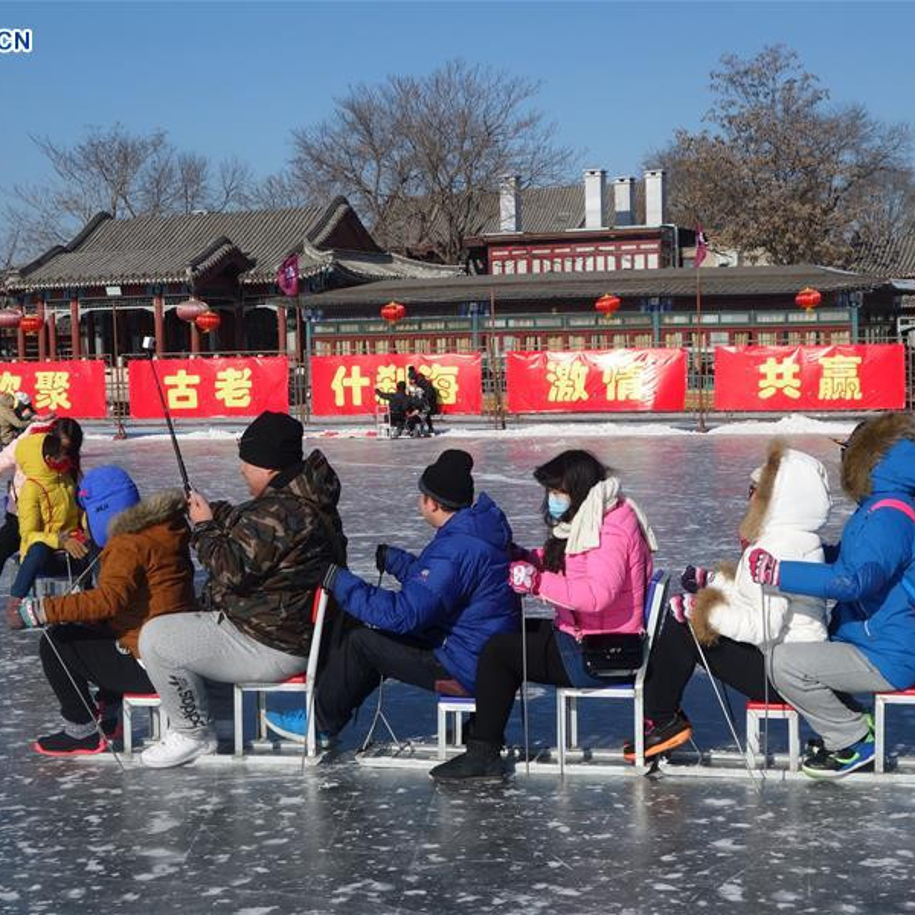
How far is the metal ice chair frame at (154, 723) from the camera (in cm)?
574.2
